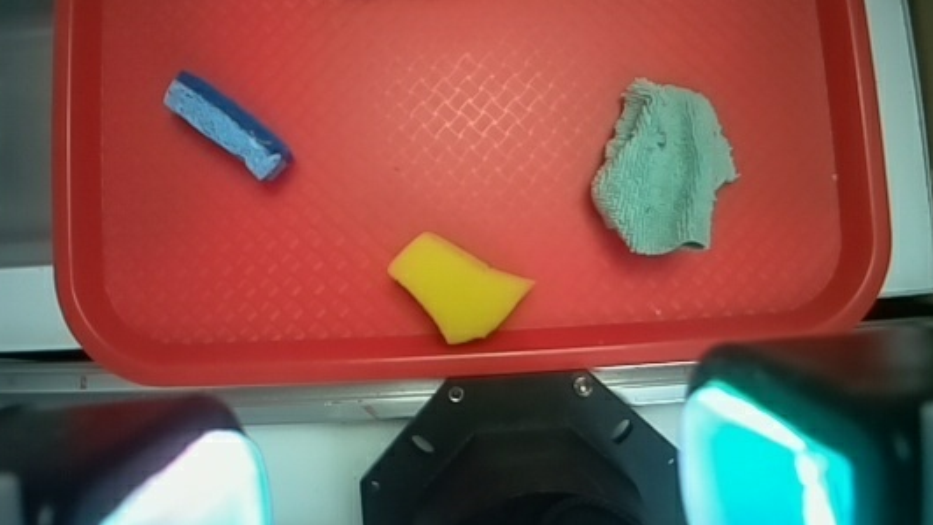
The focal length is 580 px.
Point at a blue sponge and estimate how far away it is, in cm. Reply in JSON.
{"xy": [228, 127], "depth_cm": 26.7}
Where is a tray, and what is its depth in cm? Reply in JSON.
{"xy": [106, 306], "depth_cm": 27.3}
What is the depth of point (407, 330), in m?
0.278
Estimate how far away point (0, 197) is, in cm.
27.8
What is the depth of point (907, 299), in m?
0.292
